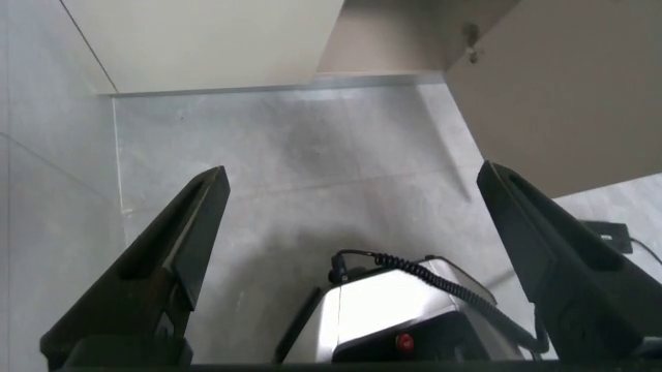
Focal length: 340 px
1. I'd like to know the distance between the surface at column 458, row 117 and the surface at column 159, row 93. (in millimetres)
794 mm.
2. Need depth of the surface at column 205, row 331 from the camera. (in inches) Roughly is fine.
27 in.
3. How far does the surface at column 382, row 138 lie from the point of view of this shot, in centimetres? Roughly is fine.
90 cm.
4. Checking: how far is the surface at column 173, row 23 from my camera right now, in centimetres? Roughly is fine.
48 cm.
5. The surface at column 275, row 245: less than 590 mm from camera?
No.
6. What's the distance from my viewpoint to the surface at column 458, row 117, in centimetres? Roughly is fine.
98 cm.
